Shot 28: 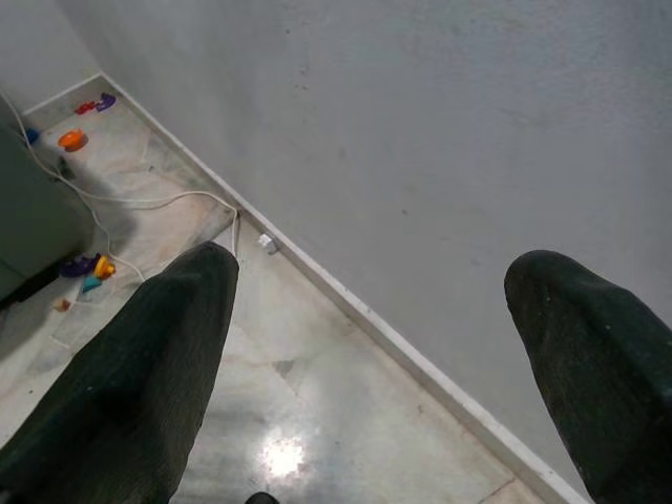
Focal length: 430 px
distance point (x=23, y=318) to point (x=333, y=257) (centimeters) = 78.1
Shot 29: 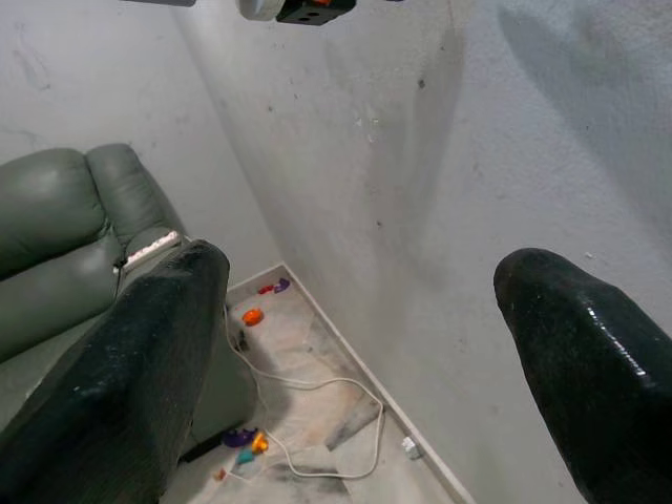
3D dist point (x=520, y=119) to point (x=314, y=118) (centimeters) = 39.6
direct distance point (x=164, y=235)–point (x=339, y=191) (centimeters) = 63.5
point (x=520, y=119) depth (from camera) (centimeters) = 25.8
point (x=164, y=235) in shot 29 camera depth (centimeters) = 109.9
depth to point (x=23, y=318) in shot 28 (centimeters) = 99.0
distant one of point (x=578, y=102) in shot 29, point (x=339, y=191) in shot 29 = point (x=339, y=191) in shot 29
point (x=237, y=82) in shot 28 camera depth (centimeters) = 56.2
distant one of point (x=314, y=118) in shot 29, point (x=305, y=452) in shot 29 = point (x=305, y=452) in shot 29
